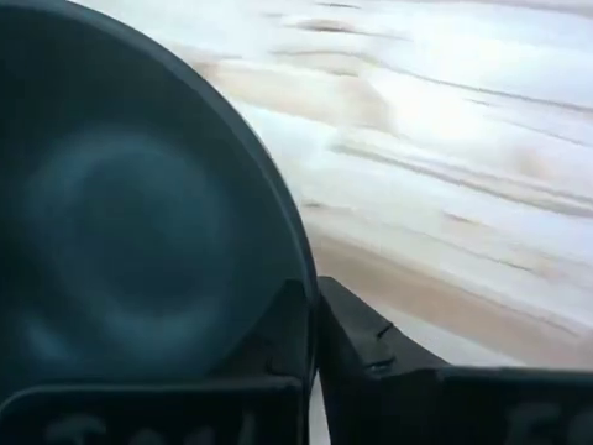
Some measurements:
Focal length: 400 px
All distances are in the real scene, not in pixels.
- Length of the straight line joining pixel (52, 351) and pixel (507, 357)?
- 307 mm
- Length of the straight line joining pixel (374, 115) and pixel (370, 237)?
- 104 mm
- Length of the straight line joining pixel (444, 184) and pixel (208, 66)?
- 262 mm
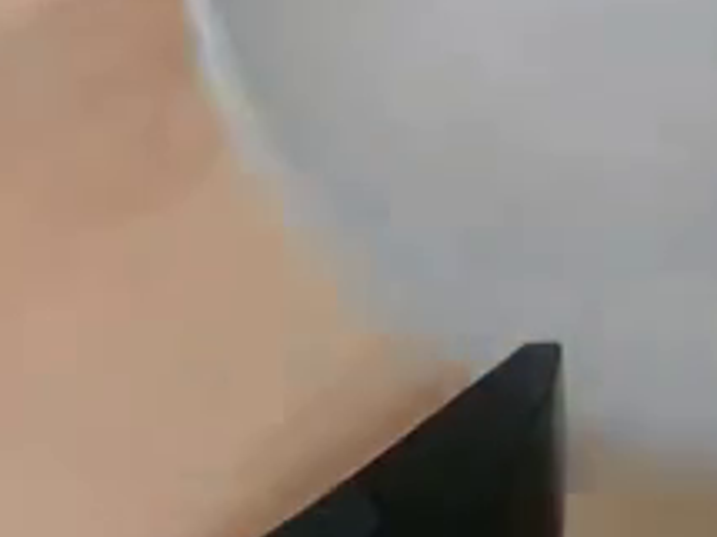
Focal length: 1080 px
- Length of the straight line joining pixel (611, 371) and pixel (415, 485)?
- 136 mm
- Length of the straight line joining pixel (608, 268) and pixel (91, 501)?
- 105 mm
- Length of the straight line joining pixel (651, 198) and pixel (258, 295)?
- 77 mm
